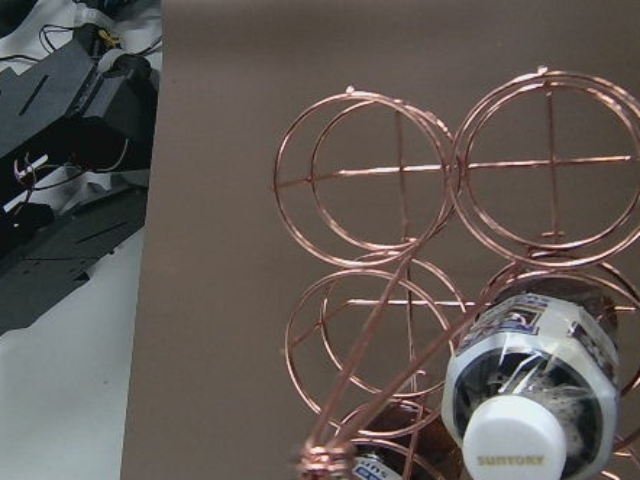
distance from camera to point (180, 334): 22.7 in
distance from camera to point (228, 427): 22.2 in
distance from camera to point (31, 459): 28.6 in
